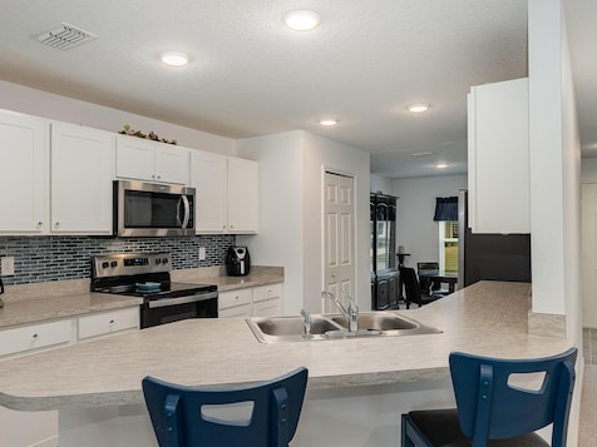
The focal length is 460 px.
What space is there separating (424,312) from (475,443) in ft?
4.14

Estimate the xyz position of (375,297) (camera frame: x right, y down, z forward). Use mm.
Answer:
(1164, 1122, 6982)

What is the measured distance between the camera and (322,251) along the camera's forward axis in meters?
4.81

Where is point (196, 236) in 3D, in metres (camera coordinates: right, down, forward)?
(-0.97, 0.12, 4.36)

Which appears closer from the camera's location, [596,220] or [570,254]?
[570,254]

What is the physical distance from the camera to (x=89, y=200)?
10.3 feet

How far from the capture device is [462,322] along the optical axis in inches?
87.6

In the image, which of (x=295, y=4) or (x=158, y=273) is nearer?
(x=295, y=4)

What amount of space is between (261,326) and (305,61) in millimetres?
1535

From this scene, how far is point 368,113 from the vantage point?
3.87 metres

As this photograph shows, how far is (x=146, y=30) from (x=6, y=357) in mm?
1864

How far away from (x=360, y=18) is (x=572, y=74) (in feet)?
5.24

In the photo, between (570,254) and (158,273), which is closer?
(570,254)

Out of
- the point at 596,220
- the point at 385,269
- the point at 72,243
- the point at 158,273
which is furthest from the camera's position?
the point at 385,269

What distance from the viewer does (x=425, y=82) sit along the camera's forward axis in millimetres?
3071

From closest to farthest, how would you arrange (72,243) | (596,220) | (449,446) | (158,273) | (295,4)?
1. (449,446)
2. (295,4)
3. (72,243)
4. (158,273)
5. (596,220)

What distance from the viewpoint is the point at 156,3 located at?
1991 millimetres

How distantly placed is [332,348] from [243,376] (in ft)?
1.42

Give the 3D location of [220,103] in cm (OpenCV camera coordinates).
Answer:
(-61, -93, 354)

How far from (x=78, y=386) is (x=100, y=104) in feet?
9.27

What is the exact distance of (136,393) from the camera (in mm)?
1278

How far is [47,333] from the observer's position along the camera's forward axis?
257 cm

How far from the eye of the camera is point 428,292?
274 inches
